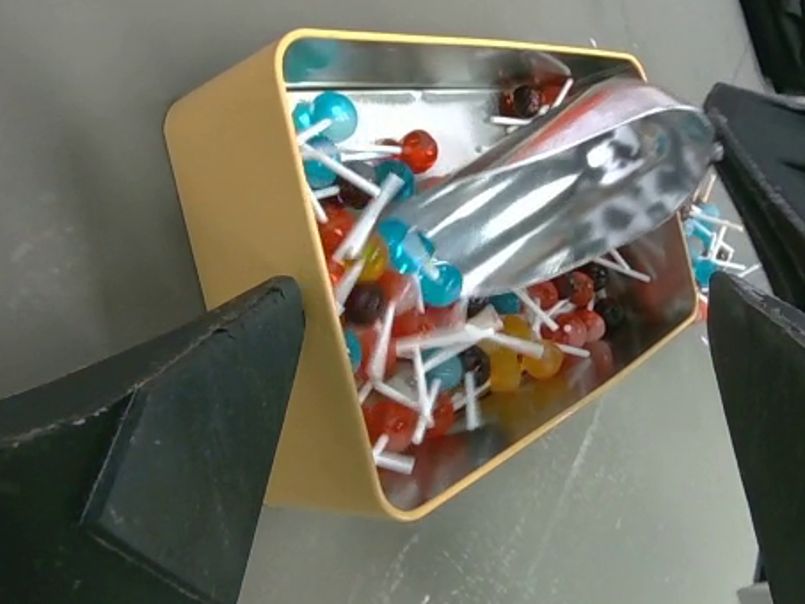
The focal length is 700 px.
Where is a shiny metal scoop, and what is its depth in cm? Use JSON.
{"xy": [601, 167], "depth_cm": 21.6}
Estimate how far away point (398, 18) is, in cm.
26.0
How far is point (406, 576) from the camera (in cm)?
21.1
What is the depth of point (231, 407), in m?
0.111
